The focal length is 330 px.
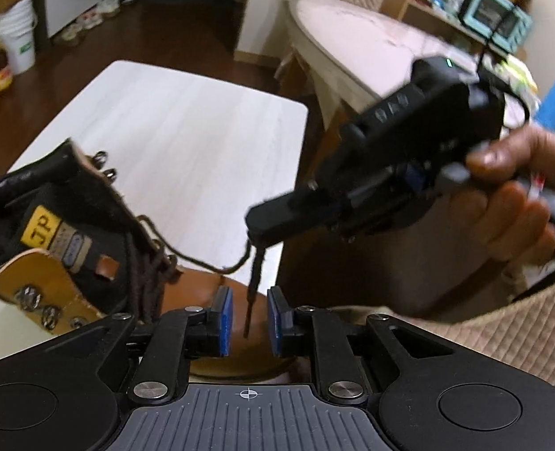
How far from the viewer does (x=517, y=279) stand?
1.152m

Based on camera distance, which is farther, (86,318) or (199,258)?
(199,258)

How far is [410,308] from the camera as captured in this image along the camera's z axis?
118.0 cm

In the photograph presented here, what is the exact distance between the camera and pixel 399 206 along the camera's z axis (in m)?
0.221

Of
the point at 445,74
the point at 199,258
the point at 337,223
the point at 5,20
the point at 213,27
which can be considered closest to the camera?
the point at 445,74

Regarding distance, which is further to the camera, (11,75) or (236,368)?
(11,75)

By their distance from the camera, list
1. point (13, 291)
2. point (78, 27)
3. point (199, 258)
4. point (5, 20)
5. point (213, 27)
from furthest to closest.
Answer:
point (213, 27) > point (78, 27) > point (5, 20) > point (199, 258) > point (13, 291)

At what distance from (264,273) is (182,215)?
11.7 centimetres

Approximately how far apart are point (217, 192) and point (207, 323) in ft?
1.052

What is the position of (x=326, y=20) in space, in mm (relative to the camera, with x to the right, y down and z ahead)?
(133, -508, 711)

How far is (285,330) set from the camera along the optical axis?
10.3cm

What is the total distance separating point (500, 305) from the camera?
124.5 centimetres

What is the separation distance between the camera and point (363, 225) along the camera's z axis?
8.64 inches

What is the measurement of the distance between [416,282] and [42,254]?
1.335 metres

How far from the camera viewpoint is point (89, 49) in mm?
1619

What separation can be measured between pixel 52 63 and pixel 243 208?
1.889 metres

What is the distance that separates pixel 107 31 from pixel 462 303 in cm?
264.3

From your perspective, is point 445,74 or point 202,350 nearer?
point 202,350

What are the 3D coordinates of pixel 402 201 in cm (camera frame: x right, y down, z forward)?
(8.5, -1.6, 21.5)

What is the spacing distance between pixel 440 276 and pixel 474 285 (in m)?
0.166

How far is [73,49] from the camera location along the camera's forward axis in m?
1.578

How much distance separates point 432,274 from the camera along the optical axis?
1.308 meters

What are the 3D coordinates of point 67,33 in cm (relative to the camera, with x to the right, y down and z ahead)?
(-134.2, -125.7, 157.6)
